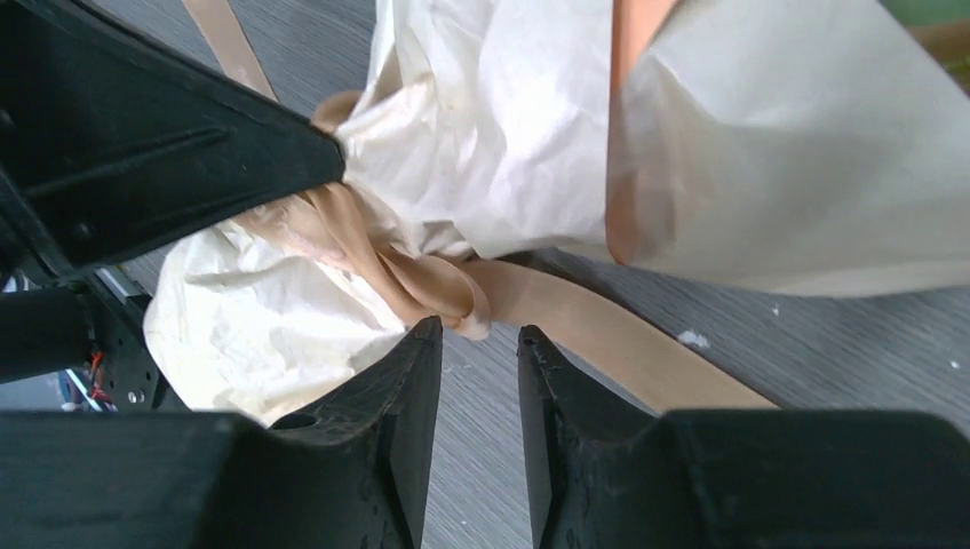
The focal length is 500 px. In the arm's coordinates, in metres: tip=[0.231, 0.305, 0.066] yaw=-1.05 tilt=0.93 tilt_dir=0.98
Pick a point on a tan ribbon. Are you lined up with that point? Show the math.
Tan ribbon: pixel (476, 292)
Spot straight below the gripper: (545, 311)
Error right in the image ≈ -0.012 m
Error up in the image ≈ 0.009 m
Image right, in the arm's axes = (cos(yaw), sin(yaw)) = (cos(-1.05), sin(-1.05)) = (0.498, -0.867)
Image up, in the arm's axes = (-sin(yaw), cos(yaw)) = (0.867, 0.498)
Move = error right · image right + error up · image up = -0.012 · (0.498, -0.867) + 0.009 · (0.867, 0.498) = (0.002, 0.015) m
New position = tip + move = (0.231, 0.305) + (0.002, 0.015) = (0.233, 0.320) m
Distance to move = √(0.002² + 0.015²) = 0.015 m
Lined up (within 0.02 m)? 0.015 < 0.02, so yes
